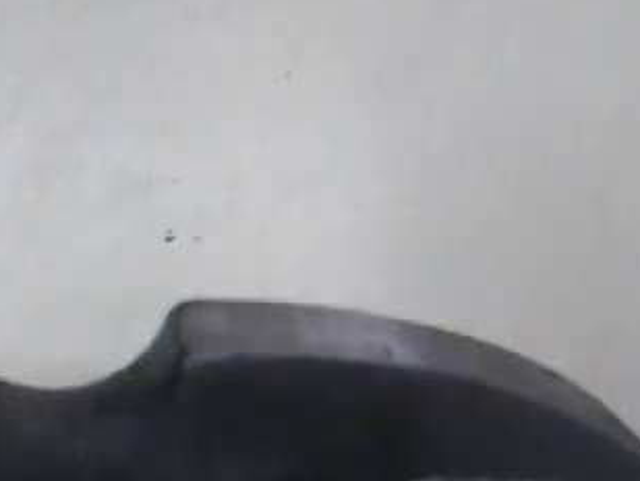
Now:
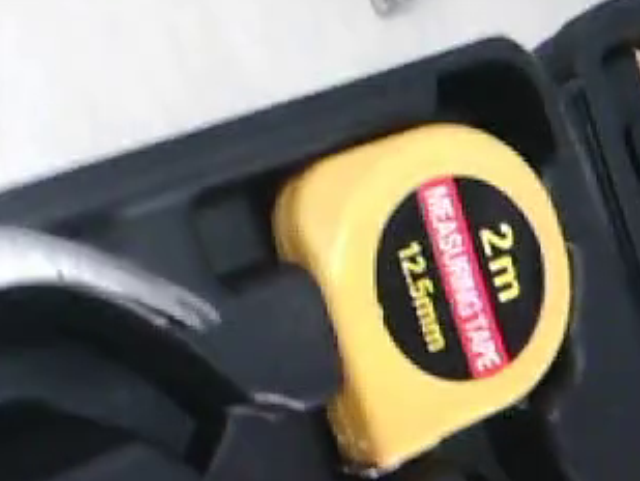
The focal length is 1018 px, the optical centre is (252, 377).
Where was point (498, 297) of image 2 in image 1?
out of view
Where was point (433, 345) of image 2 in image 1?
out of view
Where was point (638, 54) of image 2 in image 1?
out of view
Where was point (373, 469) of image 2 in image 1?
out of view
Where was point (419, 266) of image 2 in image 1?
out of view
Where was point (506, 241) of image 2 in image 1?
out of view
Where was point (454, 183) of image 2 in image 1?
out of view
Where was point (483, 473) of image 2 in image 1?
out of view
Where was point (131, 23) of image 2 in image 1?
out of view
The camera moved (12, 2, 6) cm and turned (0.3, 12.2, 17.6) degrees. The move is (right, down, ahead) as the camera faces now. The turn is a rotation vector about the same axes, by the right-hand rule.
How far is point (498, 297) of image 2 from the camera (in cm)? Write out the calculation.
In image 1: out of view, so can't triangulate
Depth ≈ 20.2 cm
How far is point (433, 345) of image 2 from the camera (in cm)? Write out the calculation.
In image 1: out of view, so can't triangulate
Depth ≈ 19.7 cm
